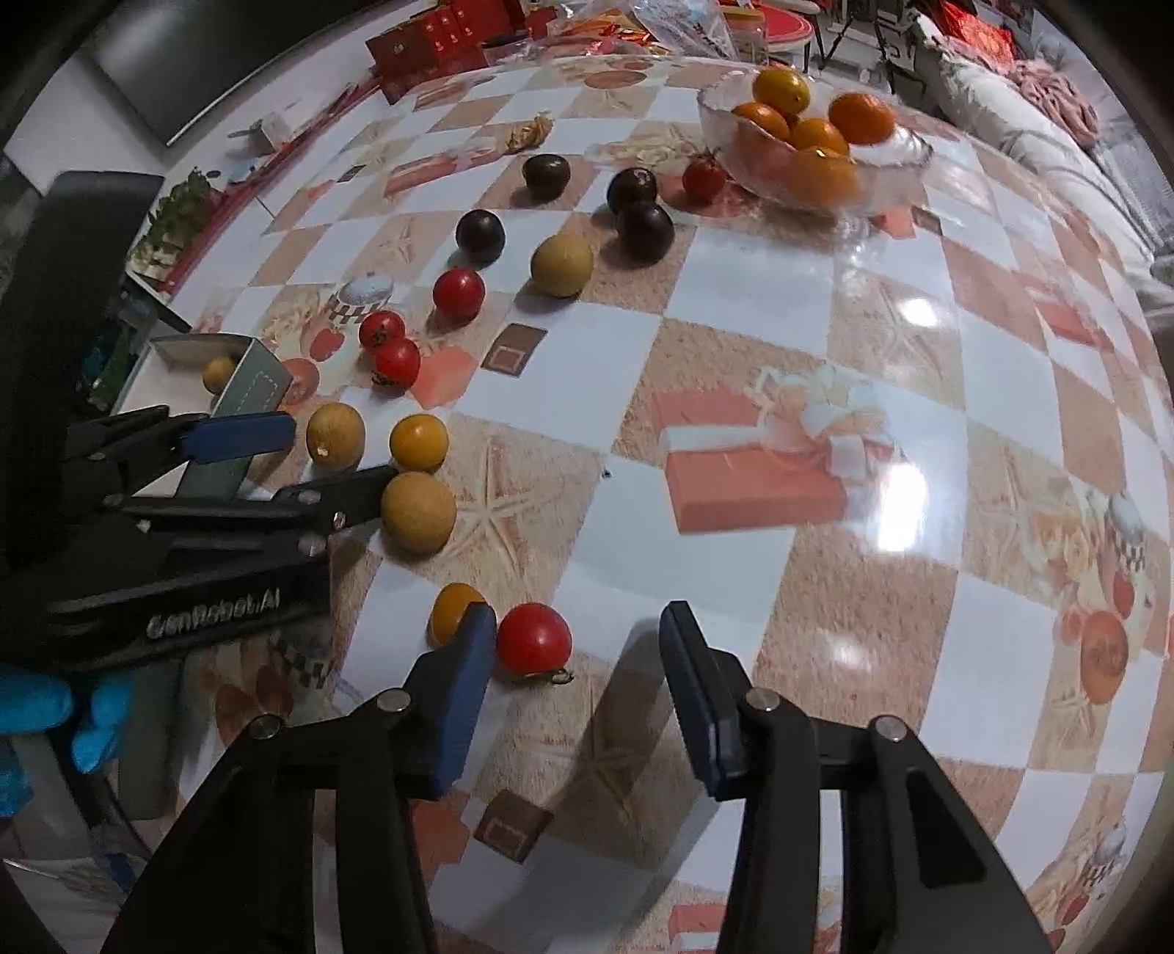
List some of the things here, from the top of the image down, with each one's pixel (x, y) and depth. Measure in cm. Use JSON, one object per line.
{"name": "red cherry tomato", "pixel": [704, 179], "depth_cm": 17.2}
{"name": "clear glass bowl", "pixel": [874, 180], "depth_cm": 12.4}
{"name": "orange fruit", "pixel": [821, 180], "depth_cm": 13.7}
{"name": "brown round fruit", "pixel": [562, 266], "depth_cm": 16.2}
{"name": "red cherry tomato", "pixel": [459, 293], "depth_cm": 17.3}
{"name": "red cherry tomato", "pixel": [379, 327], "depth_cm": 17.5}
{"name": "red cherry tomato", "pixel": [396, 362], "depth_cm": 16.9}
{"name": "brown round fruit", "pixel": [217, 373], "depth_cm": 19.3}
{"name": "orange fruit", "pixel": [418, 442], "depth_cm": 15.2}
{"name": "orange fruit", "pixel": [450, 605], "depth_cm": 12.9}
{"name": "red cherry tomato", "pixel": [533, 639], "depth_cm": 12.0}

